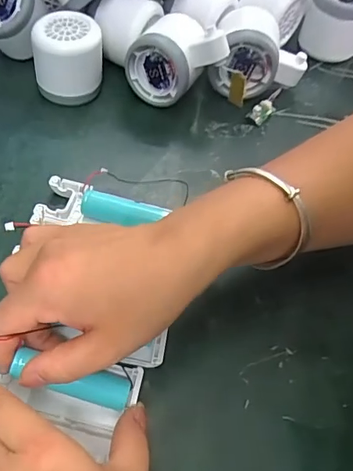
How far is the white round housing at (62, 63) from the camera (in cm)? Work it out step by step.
Edges: (66, 10), (66, 106)
Physical size: about 8.2 cm
Size in pixels = 106 - 10 = 96 px
Focal length: about 440 px
Depth = focal length * physical size / size in pixels = 440 * 8.2 / 96 = 37.6 cm
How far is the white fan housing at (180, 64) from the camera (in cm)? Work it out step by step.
Edges: (139, 99), (218, 28)
Physical size: about 9.1 cm
Size in pixels = sqrt((218 - 139)^2 + (99 - 28)^2) = 106 px
Depth = focal length * physical size / size in pixels = 440 * 9.1 / 106 = 37.8 cm
